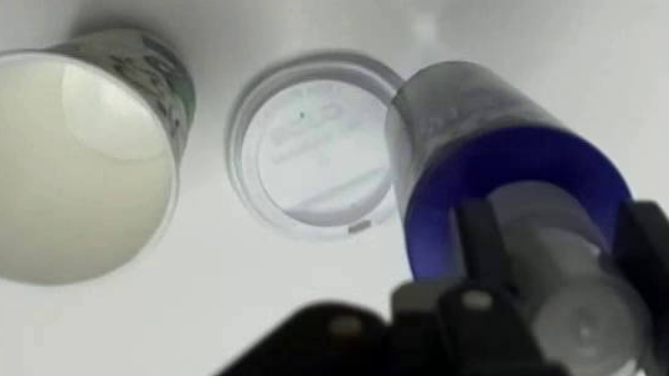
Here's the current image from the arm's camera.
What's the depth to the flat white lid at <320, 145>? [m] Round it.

0.41 meters

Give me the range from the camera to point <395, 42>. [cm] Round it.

40 centimeters

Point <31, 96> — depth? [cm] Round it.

37 centimeters

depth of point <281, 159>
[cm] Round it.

41 centimeters

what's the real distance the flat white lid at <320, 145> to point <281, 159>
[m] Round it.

0.02 meters

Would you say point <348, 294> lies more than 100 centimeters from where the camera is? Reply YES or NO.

NO

